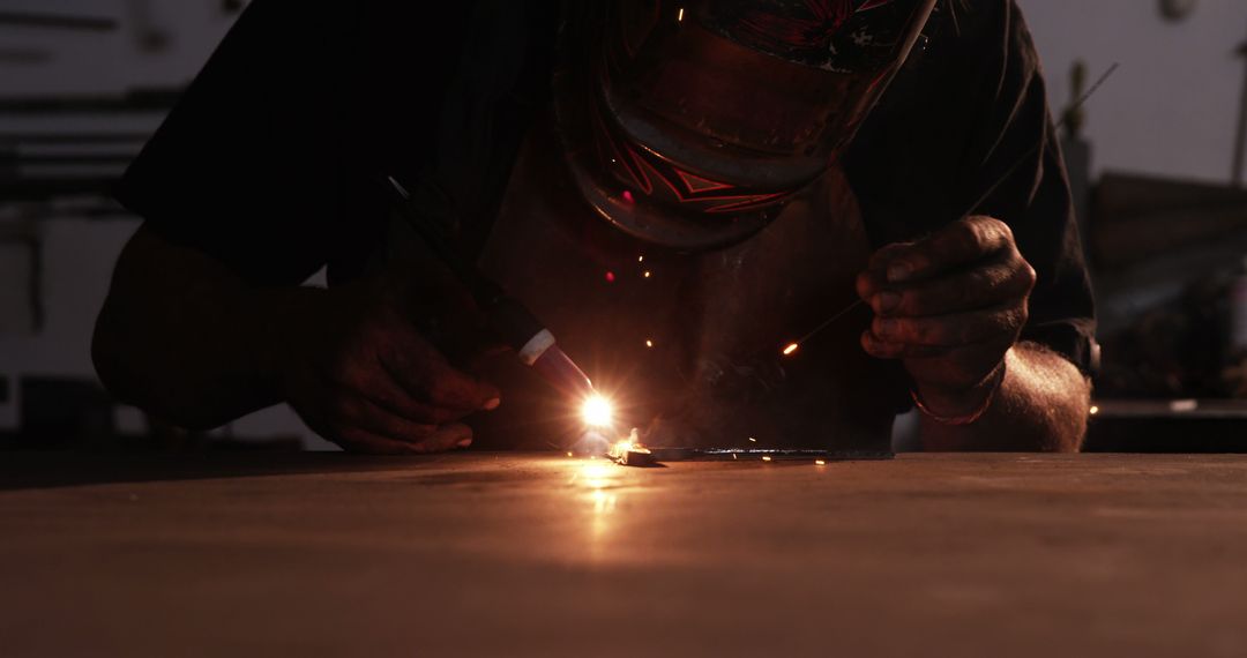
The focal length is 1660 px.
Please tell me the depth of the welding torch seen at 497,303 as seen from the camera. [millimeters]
1012 mm
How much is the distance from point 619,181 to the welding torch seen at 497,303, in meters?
0.117 m
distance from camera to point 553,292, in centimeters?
119.4 cm
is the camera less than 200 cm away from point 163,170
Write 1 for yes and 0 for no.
1
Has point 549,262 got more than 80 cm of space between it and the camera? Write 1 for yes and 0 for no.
1
